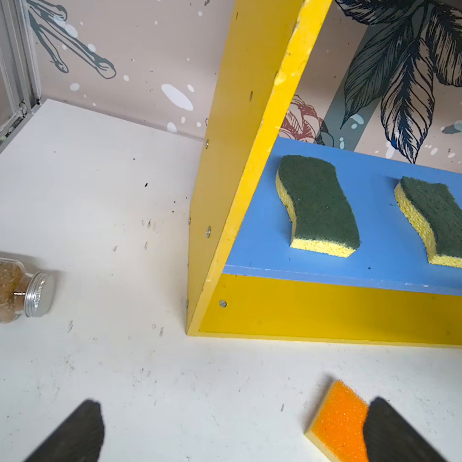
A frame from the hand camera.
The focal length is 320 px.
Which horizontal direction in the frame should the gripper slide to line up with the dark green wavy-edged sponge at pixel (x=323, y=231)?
right
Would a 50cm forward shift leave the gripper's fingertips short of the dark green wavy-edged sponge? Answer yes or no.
no
